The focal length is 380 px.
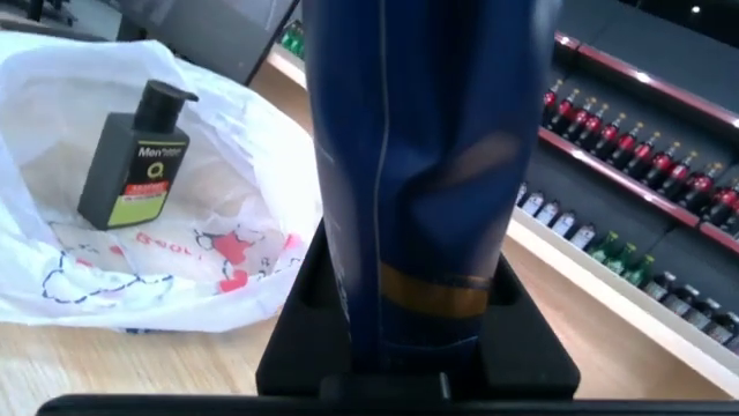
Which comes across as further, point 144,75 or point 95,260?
point 144,75

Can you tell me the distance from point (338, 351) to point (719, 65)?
207.9 cm

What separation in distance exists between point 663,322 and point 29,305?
540 millimetres

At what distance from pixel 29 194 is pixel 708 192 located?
6.521 ft

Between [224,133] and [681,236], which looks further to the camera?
[681,236]

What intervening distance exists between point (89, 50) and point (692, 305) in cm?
195.3

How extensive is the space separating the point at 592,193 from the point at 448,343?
6.379ft

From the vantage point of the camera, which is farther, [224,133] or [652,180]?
[652,180]

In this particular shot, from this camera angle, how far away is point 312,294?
83 mm

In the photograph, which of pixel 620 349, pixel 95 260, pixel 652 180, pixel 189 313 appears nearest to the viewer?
pixel 189 313

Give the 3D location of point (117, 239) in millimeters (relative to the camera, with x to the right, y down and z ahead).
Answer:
(-231, 29, 345)

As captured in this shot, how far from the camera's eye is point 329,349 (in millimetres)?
70

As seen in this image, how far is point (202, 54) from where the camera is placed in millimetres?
597

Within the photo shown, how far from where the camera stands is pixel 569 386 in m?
0.065

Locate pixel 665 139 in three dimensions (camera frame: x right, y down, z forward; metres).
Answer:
(1.226, -0.284, 1.553)

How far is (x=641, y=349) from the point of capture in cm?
45.9

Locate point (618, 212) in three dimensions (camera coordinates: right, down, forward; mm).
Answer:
(1120, 18, 1689)

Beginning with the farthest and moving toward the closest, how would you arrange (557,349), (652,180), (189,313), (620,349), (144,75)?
(652,180), (620,349), (144,75), (189,313), (557,349)

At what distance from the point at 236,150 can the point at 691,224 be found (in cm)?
176.3

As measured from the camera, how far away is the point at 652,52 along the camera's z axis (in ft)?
5.195

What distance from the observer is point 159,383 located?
0.258 m

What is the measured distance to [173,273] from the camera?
0.345 metres

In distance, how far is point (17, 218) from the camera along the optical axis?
293 millimetres
